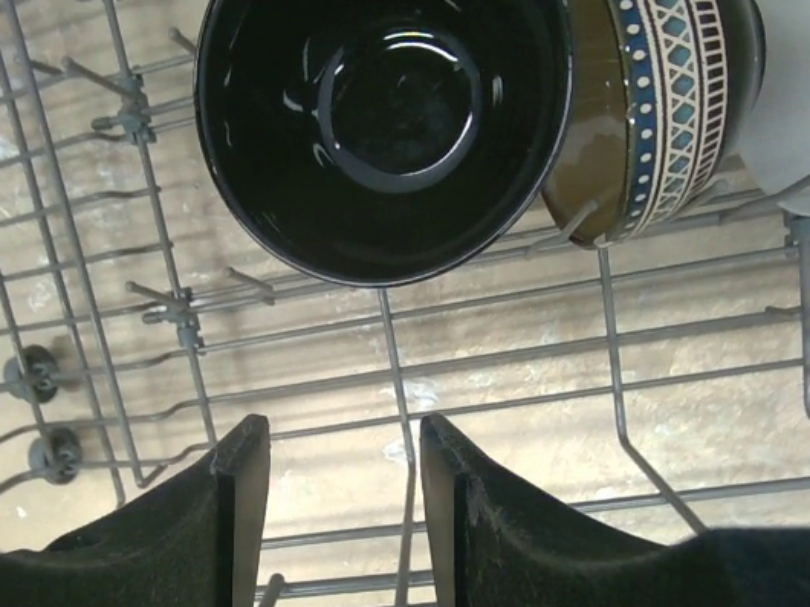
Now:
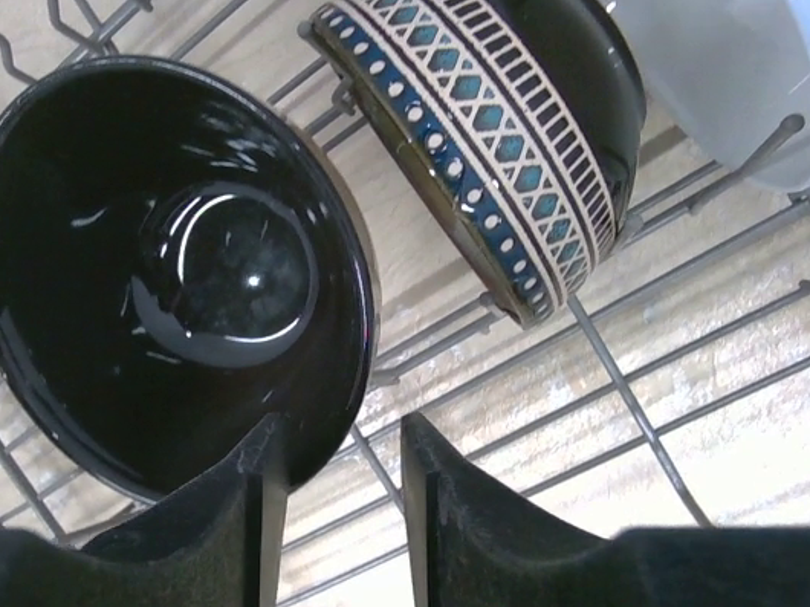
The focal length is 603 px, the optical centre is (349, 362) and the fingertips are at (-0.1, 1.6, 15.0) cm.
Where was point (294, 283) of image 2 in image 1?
[441, 138]
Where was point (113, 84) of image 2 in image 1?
out of view
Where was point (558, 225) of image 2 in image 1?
[681, 160]
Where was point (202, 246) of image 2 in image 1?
[374, 79]
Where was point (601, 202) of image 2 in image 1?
[710, 159]
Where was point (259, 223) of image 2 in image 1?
[434, 78]
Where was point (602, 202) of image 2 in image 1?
[710, 160]
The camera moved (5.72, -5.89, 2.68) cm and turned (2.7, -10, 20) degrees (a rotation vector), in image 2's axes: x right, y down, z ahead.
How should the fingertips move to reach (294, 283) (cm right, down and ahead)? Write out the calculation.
In image 1: (441, 138)
Lens distortion: small
Corrected for the turn = (441, 138) rotated by (-2.7, 10, -20) degrees = (468, 127)
Shift in x = 468 - 294 = 174 px
Pixels from centre = 468 - 349 = 119 px
Depth = (focal length · move right - pixels from centre · move ahead) / shift = (603 · 5.72 - 119 · 2.68) / 174 = (3449.16 - 318.92) / 174 = 3130.24 / 174 = 18.0 cm
Right of the camera = (x - centre x) · depth / focal length = (294 - 349) · 18.0 / 603 = -1.6 cm
Down from the camera = (y - centre y) · depth / focal length = (283 - 362) · 18.0 / 603 = -2.4 cm
Offset = (right, down, depth) - fingertips = (-1.6, -2.4, 18.0) - (-0.1, 1.6, 15.0) = (-1.5, -4.0, 3.0) cm
Between the fingers? no
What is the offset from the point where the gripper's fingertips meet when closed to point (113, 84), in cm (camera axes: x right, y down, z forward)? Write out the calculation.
In image 1: out of view, so can't triangulate
Estimated depth ≈ 13.7 cm
Right of the camera = (x - centre x) · depth / focal length = (113 - 349) · 13.7 / 603 = -5.4 cm
Down from the camera = (y - centre y) · depth / focal length = (84 - 362) · 13.7 / 603 = -6.3 cm
Offset = (right, down, depth) - fingertips = (-5.4, -6.3, 13.7) - (-0.1, 1.6, 15.0) = (-5.3, -7.9, -1.3) cm
Between the fingers? no
